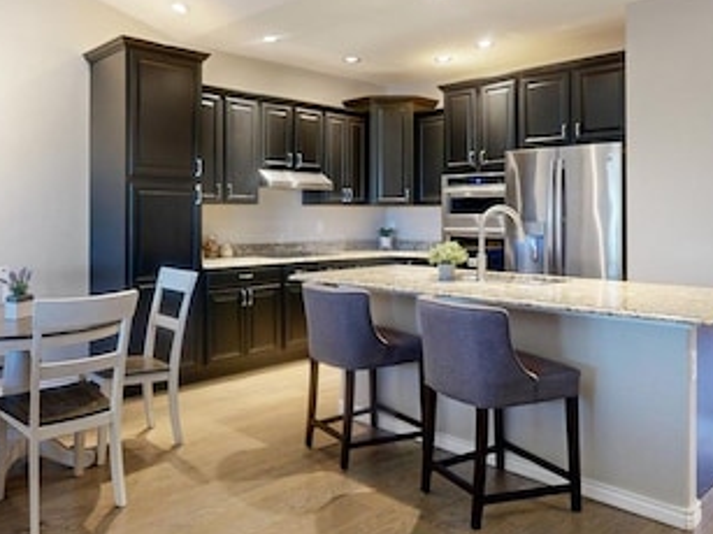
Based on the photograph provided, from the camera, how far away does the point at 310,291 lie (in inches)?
130

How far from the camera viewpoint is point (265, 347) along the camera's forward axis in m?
5.41

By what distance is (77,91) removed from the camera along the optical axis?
4.93 metres

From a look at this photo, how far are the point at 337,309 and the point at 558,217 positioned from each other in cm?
222

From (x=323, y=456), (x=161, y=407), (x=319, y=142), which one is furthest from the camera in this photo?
(x=319, y=142)

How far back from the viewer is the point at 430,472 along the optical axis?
3096 mm

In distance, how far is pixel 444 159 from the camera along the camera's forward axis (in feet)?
19.4

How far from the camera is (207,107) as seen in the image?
529cm

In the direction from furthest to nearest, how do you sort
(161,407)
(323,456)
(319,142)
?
(319,142), (161,407), (323,456)

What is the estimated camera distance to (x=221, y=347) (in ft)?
16.8

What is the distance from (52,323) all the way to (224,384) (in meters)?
2.41

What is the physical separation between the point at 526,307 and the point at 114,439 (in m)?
1.90

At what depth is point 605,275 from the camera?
4.33m

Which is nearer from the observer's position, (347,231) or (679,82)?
(679,82)

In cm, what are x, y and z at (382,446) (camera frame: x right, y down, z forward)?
(16, 99, 364)

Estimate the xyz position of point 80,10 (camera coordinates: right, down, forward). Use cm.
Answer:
(-208, -197, 489)

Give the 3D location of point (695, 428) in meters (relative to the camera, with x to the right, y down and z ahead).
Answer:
(1.42, 0.67, 2.60)

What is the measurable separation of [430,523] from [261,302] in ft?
9.66

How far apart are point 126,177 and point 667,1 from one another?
12.6 ft

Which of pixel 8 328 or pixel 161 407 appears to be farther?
pixel 161 407

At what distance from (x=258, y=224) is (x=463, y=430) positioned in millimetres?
3264

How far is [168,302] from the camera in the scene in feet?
16.1

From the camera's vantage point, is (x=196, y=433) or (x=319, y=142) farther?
(x=319, y=142)
